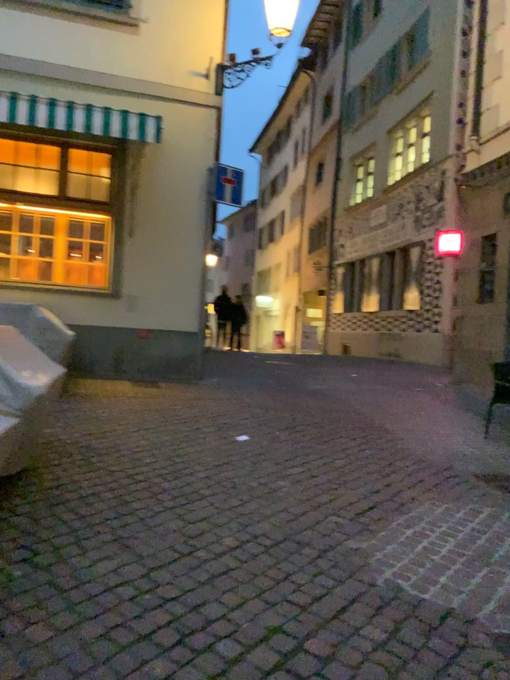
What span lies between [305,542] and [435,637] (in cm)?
90

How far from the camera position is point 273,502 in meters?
3.58

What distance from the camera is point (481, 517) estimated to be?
3.68 meters

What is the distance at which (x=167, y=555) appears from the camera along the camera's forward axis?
108 inches

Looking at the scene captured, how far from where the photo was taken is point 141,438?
4.61m

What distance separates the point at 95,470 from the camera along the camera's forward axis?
3.76 m

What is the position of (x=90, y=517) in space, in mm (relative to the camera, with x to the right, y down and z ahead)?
(-877, 994, 3035)

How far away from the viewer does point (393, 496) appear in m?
3.91

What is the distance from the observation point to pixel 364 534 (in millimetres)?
3234

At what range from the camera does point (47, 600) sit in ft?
7.39

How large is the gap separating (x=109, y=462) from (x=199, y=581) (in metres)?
1.63

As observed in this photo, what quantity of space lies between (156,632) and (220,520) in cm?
109

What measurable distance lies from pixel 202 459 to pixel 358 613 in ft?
6.75

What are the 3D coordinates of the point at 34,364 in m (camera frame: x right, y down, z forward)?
(-1.34, 0.19, 3.45)

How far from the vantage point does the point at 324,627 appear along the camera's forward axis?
89.7 inches

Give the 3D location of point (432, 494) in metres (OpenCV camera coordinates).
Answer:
(1.28, 1.16, 4.07)
